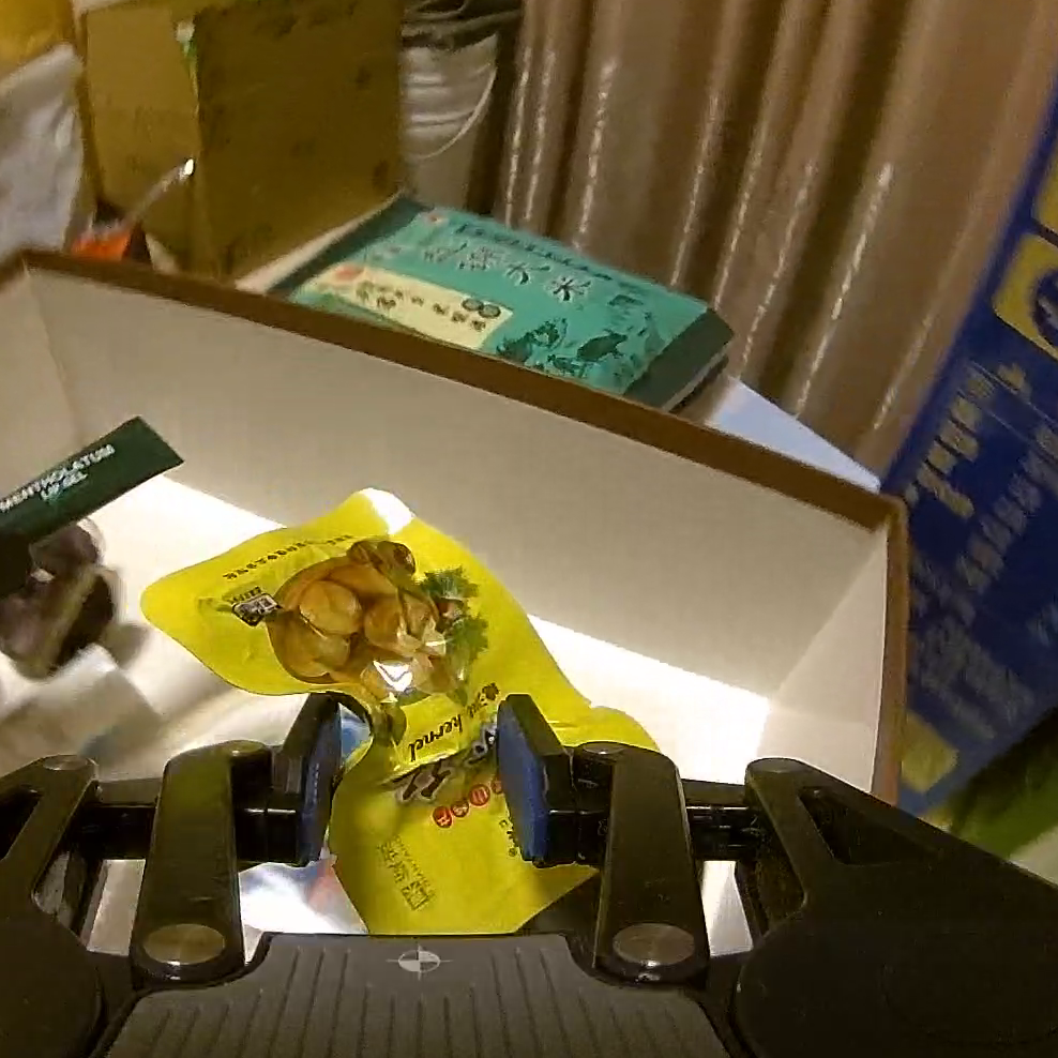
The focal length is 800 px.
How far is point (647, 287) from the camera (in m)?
0.39
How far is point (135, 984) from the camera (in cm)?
5.3
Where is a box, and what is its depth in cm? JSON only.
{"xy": [286, 111], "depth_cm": 94.7}
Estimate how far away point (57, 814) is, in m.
0.07
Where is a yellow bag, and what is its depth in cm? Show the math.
Position in the image: (393, 619)
Edge pixels: (290, 526), (555, 899)
Apparent size = √((555 - 290)² + (899 - 526)²) = 458 px
Actual size ≈ 8.3 cm
Distance from the camera = focal length × actual size / apparent size = 800 × 8.3 / 458 = 14.5 cm
